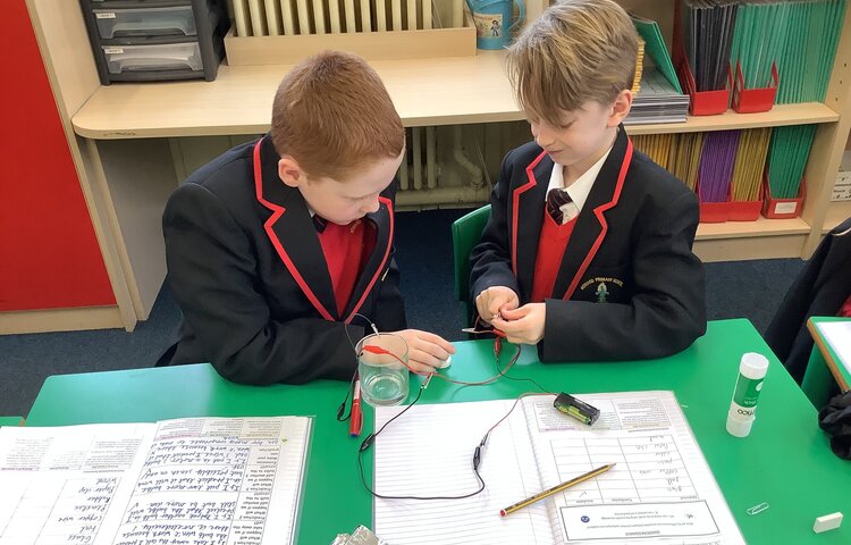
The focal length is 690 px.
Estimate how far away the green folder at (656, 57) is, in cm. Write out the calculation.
Edge pixels: (648, 19), (675, 91)
Actual size ≈ 25.0 cm
Size in the image = √((675 - 648)² + (91 - 19)²) = 77 px
Depth = focal length × actual size / size in the image = 690 × 25.0 / 77 = 224.0 cm
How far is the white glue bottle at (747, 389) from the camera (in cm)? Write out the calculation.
Edge pixels: (757, 353), (735, 437)
Actual size ≈ 12.0 cm
Size in the image = √((757 - 735)² + (437 - 353)²) = 87 px
Depth = focal length × actual size / size in the image = 690 × 12.0 / 87 = 95.2 cm
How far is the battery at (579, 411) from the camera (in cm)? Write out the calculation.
Edge pixels: (555, 397), (598, 419)
Actual size ≈ 7.1 cm
Size in the image = √((598 - 555)² + (419 - 397)²) = 48 px
Depth = focal length × actual size / size in the image = 690 × 7.1 / 48 = 102.1 cm
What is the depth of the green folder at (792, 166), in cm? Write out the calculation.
Edge pixels: (795, 126), (781, 199)
Actual size ≈ 26.8 cm
Size in the image = √((795 - 781)² + (199 - 126)²) = 74 px
Depth = focal length × actual size / size in the image = 690 × 26.8 / 74 = 249.9 cm
